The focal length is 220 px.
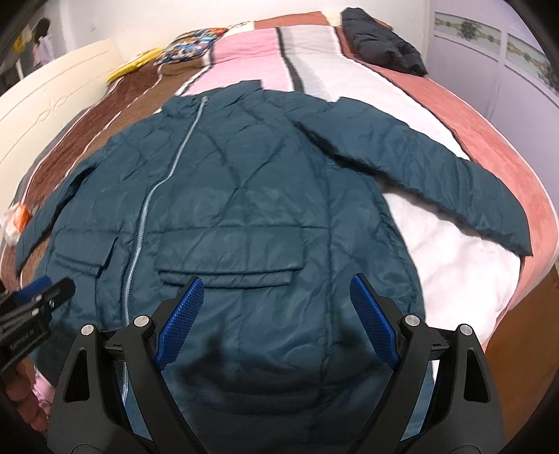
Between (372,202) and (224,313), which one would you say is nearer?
(224,313)

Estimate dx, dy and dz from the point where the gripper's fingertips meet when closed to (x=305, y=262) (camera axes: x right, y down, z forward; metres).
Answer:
(0.023, -0.004, 0.048)

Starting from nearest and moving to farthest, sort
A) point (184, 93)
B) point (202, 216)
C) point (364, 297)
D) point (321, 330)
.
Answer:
1. point (364, 297)
2. point (321, 330)
3. point (202, 216)
4. point (184, 93)

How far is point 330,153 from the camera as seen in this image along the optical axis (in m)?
0.26

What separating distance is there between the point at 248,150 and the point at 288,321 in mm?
205

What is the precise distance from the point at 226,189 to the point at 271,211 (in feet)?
0.18

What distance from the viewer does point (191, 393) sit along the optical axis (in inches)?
4.47

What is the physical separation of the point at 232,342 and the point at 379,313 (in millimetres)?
112

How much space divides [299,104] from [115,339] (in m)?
0.37

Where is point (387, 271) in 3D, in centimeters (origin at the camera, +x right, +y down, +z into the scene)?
(9.6, 4.1, 16.3)

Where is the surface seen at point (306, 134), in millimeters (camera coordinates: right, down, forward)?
(42, -125, 279)

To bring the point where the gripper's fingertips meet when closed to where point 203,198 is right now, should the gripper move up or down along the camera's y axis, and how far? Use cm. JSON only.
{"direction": "up", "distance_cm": 6.2}

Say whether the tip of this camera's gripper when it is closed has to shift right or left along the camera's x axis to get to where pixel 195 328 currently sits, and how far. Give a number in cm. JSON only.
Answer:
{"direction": "left", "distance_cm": 6.5}

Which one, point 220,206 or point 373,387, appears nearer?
point 373,387

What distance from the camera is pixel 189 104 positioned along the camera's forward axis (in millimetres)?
401

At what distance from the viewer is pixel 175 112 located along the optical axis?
0.39m

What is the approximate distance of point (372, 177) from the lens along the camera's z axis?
0.24 m

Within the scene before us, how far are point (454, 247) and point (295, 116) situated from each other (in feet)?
0.94

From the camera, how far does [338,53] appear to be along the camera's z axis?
850 mm

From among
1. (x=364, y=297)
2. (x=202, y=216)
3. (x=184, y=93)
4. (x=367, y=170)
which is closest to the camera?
(x=364, y=297)

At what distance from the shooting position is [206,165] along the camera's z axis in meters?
0.25

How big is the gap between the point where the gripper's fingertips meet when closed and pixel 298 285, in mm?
42

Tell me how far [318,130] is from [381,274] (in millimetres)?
196

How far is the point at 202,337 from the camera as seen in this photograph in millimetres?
141

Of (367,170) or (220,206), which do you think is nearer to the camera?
(220,206)

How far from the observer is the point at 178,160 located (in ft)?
0.88

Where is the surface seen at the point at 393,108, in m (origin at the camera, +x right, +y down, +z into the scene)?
(0.284, -0.280, 0.404)
